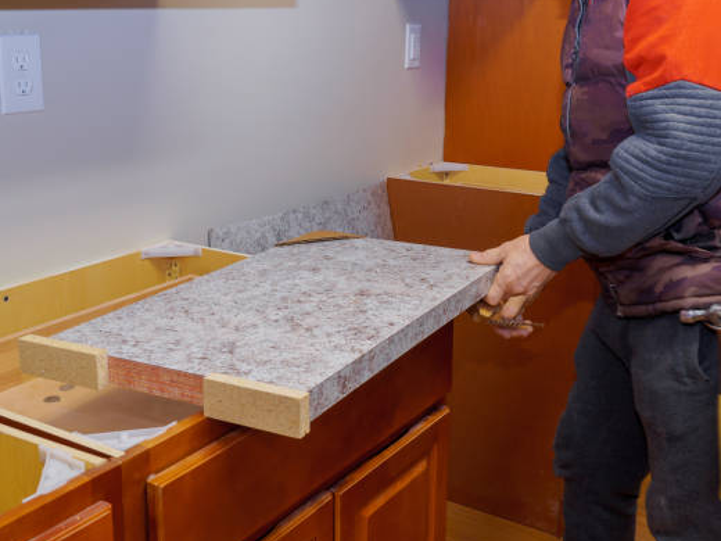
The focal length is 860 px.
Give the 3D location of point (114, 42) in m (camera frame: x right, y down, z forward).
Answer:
(-0.39, -0.36, 1.38)

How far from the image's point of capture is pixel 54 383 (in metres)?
1.16

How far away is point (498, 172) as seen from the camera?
2325 mm

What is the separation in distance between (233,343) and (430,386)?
1.44 feet

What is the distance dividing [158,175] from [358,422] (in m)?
0.65

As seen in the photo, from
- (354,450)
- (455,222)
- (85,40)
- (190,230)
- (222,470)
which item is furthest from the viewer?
(455,222)

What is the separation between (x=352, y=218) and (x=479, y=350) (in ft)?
1.45

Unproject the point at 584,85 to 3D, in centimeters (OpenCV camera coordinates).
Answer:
(32, -27, 123)

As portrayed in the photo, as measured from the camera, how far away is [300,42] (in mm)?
1792

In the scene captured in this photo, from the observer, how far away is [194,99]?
61.4 inches

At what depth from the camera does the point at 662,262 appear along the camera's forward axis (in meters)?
1.17

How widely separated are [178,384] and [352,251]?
0.49 m

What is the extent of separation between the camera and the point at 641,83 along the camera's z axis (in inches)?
42.1

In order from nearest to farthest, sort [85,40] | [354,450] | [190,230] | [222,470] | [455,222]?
1. [222,470]
2. [354,450]
3. [85,40]
4. [190,230]
5. [455,222]

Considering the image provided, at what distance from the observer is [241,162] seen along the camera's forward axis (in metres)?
1.70

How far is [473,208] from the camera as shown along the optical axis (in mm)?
1993

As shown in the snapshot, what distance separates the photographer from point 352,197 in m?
2.03

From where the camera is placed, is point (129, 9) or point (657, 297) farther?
point (129, 9)

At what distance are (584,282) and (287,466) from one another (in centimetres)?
105

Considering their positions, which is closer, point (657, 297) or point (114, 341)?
point (114, 341)

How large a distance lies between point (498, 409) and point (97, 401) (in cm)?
122

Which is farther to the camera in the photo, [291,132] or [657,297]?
[291,132]

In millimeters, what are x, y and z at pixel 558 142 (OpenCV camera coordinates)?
(517, -335, 2247)
